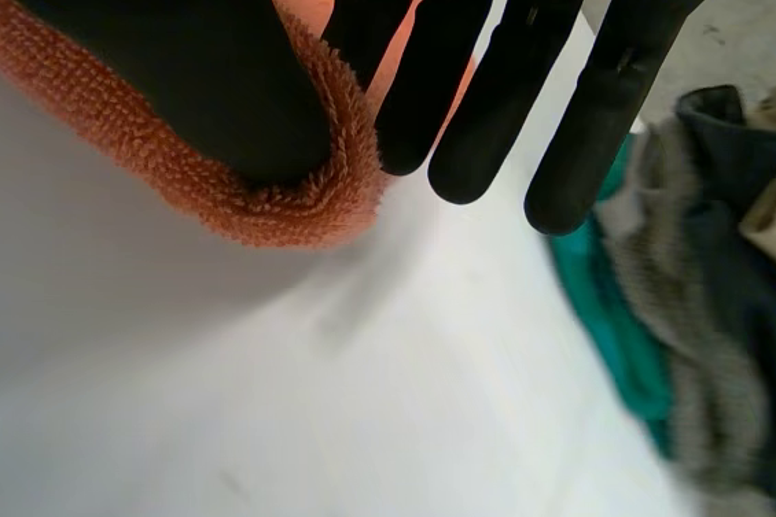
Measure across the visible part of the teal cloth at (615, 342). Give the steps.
True span ≈ 2.9 cm
Endpoints: (599, 351), (645, 327)
Apparent span = √((645 − 599)² + (351 − 327)²) = 52 px
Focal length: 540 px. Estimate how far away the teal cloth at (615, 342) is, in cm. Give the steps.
Distance from the camera = focal length × true span ÷ apparent span = 540 × 2.9 ÷ 52 = 30.1 cm
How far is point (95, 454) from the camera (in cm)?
12.4
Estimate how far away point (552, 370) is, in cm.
27.6
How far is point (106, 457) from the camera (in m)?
0.125
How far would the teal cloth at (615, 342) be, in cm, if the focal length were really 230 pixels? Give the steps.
Distance from the camera = focal length × true span ÷ apparent span = 230 × 2.9 ÷ 52 = 12.8 cm
